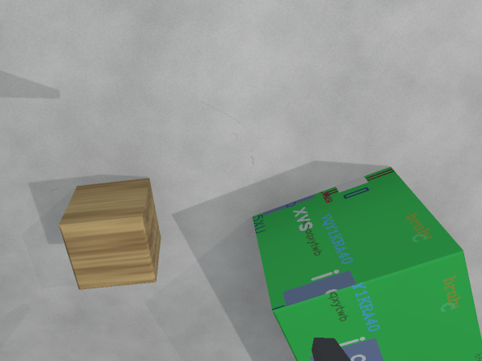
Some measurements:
Operator: Give the along-axis distance from the fingertip plane to the box at (368, 274).
Robot: Roughly 3.1 inches
Operator: How far up or down in the gripper frame must the TCP shift to be aligned with point (76, 83)?
Robot: Up 0.7 inches
Operator: How far off is the block at (112, 234) from the hand's fingertips?
Robot: Roughly 4.9 inches
Operator: What is the distance between the camera and point (76, 83)?
Robot: Roughly 9.3 inches
Operator: Is the tool tip left of the box at (368, 274)? Answer yes or no.
Robot: Yes
Operator: Relative to the TCP, is point (76, 83) off to the right? Answer yes or no.
Robot: No
